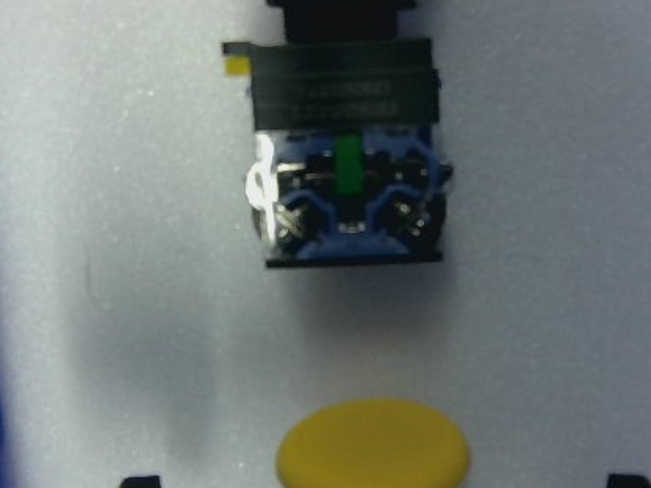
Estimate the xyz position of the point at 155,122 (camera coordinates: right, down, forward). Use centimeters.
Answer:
(-3.6, -2.6, 15.5)

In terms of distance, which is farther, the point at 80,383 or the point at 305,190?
the point at 80,383

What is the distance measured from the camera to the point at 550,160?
0.155 meters

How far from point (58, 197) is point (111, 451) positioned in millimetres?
59

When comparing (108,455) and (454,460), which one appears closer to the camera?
(454,460)

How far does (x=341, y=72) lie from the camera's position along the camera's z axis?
0.123 metres

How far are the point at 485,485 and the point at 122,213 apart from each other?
0.103 meters

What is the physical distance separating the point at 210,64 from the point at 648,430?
0.127 m

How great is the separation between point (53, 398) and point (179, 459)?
0.032 meters

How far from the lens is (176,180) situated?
0.158 metres

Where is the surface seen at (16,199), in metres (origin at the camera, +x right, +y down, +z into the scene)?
(-0.067, -0.010, 0.159)

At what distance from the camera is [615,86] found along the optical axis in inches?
5.97

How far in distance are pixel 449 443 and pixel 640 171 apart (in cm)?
7.1

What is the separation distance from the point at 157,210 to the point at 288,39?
0.051 meters

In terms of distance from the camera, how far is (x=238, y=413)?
0.547 ft

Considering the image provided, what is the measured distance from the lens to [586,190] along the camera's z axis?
0.156 meters

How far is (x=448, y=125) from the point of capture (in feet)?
0.506

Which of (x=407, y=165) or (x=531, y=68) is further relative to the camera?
(x=531, y=68)

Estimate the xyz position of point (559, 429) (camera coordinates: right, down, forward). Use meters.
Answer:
(0.053, 0.042, 0.165)

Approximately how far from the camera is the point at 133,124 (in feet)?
0.511

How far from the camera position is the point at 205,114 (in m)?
0.155
